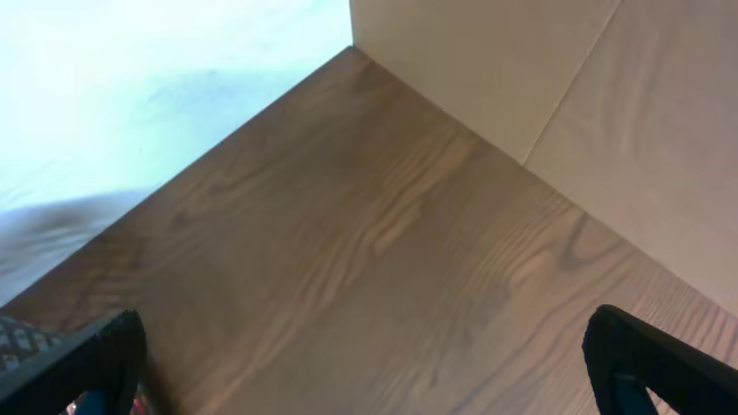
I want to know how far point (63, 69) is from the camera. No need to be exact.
Approximately 43 cm.
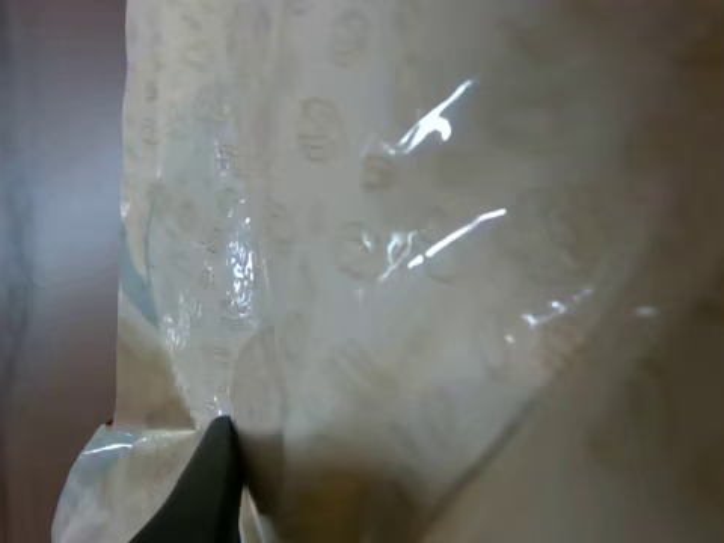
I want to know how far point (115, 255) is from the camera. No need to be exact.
Approximately 11 cm.
